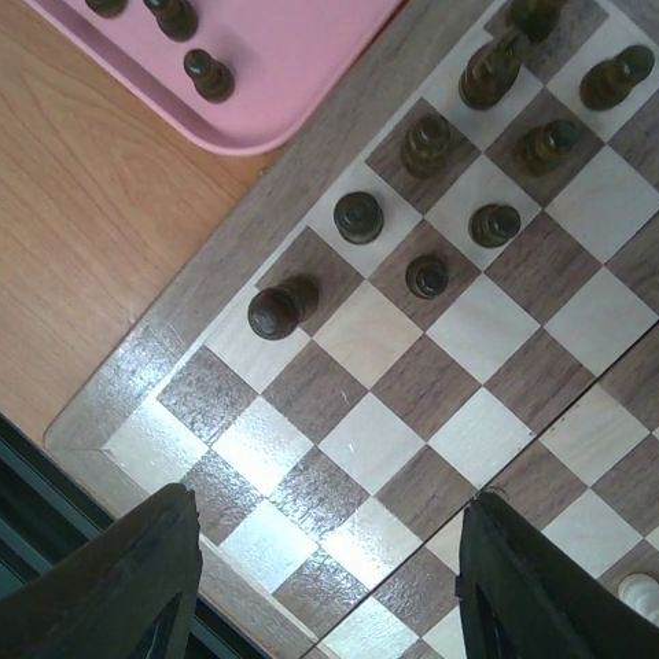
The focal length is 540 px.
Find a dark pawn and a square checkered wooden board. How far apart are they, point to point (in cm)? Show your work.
Dark pawn: pixel (283, 305), depth ≈ 15.7 cm
Square checkered wooden board: pixel (582, 376), depth ≈ 19.9 cm
Offset across the image ≈ 11.0 cm
Depth offset = 19.9 - 15.7 = 4.2 cm
Straight-line distance = sqrt(offset across the image^2 + depth offset^2) = sqrt(11.0^2 + 4.2^2) = 11.8 cm
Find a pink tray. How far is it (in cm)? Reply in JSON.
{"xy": [287, 48], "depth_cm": 21.4}
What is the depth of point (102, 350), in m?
0.242
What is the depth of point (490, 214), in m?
0.171
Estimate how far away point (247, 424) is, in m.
0.214
